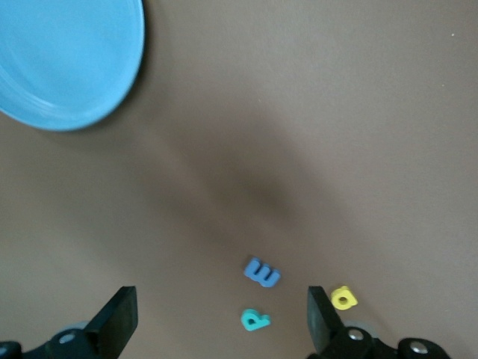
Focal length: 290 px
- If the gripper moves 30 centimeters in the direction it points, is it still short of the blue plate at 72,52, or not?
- no
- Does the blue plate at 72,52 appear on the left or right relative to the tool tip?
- left
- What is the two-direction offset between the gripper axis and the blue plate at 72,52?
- left: 15.6 centimeters, up: 17.9 centimeters
